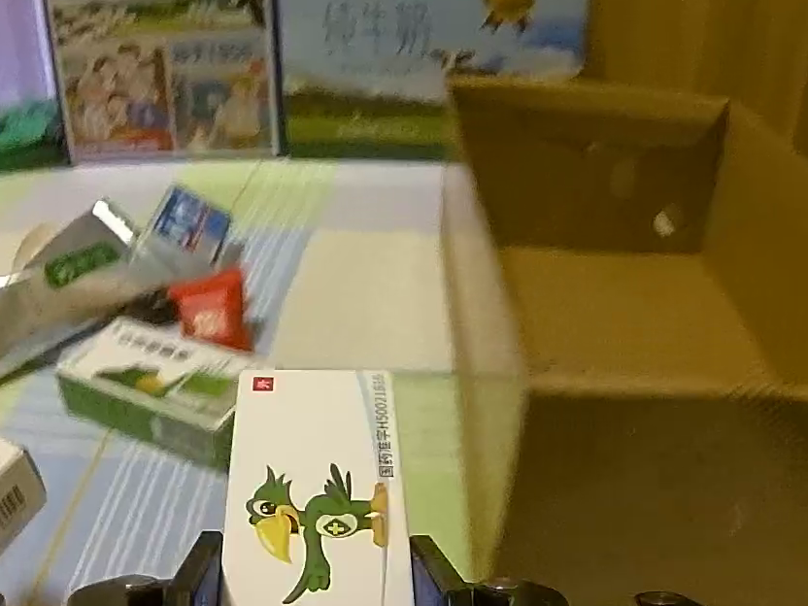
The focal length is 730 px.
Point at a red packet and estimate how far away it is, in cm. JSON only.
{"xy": [211, 304], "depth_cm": 42.6}
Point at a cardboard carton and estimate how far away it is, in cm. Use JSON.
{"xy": [718, 395], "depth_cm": 18.5}
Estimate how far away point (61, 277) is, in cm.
43.5
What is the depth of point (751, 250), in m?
0.418
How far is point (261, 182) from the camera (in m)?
0.633
